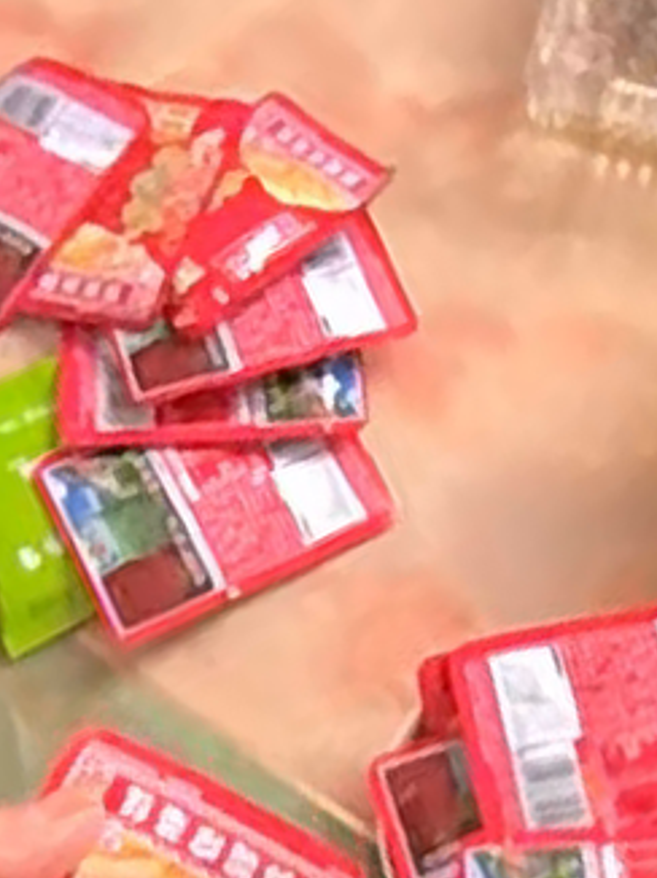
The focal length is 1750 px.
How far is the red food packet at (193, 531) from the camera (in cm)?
55.9
